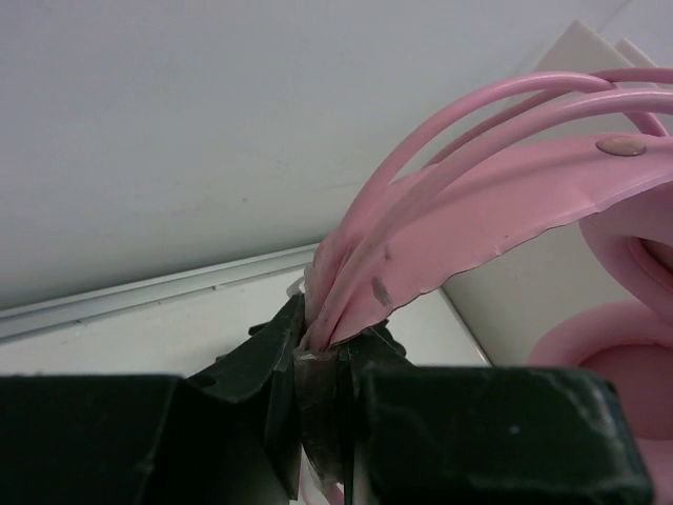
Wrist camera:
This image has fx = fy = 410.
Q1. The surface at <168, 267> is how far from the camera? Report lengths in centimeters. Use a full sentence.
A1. The distance from the camera to the surface at <168, 267> is 71.4 centimeters.

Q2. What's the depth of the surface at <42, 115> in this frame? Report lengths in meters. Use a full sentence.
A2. The z-distance from the camera to the surface at <42, 115> is 0.392 meters.

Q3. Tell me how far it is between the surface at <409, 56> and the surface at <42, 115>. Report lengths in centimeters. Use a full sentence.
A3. As the crow flies, the surface at <409, 56> to the surface at <42, 115> is 44.8 centimeters.

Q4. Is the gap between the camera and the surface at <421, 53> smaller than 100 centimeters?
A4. yes

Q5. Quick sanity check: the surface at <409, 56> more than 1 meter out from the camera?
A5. no

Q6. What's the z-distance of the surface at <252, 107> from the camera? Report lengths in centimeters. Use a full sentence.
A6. From where the picture was taken, the surface at <252, 107> is about 51.4 centimeters away.

